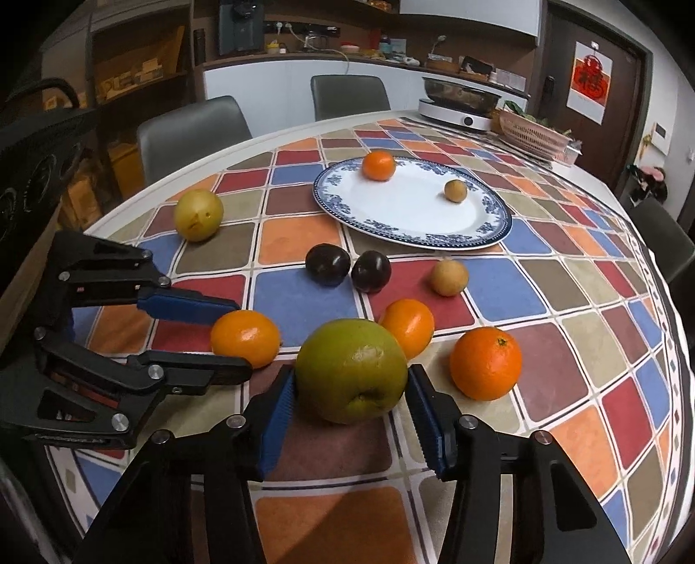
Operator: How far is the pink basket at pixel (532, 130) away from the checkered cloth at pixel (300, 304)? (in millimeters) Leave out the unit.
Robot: 734
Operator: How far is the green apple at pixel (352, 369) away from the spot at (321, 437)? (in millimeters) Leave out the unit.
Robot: 48
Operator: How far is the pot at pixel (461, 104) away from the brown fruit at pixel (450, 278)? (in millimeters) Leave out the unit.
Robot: 739
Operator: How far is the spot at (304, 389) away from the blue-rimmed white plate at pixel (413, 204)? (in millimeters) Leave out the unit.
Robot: 225
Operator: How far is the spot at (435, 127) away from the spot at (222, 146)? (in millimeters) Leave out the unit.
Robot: 650
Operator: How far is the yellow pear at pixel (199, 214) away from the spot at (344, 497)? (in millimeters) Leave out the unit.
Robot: 223
